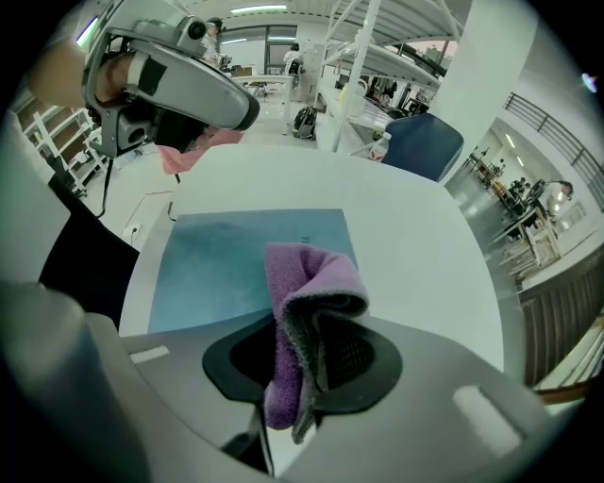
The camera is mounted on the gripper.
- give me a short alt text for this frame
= Robot gripper holding a purple cloth above a white table.
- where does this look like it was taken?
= In a bright indoor lab or workshop with white shelving, at a white table.
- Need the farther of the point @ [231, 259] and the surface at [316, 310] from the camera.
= point @ [231, 259]
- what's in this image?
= A fisheye view from a gripper holding a folded purple and grey cloth over a white table with a blue mat, with another gripper holding a pink cloth at the upper left.
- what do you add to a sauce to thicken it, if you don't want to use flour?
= A cornstarch slurry
